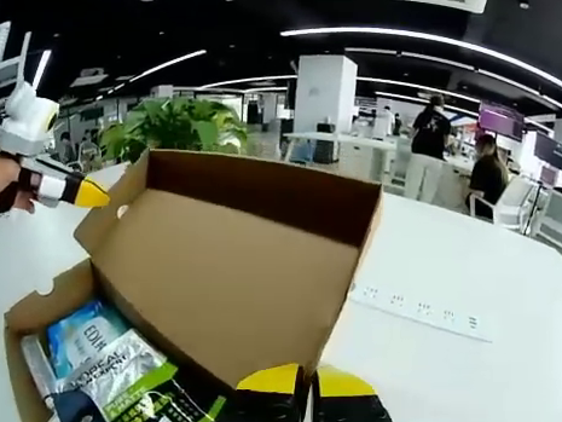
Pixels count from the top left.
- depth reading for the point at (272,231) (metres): 0.21
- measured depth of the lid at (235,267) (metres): 0.19
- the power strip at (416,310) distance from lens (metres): 0.31
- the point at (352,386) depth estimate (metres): 0.08
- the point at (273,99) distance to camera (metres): 5.85
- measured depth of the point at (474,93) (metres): 4.49
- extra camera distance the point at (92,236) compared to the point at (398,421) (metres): 0.10
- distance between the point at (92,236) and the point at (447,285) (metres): 0.54
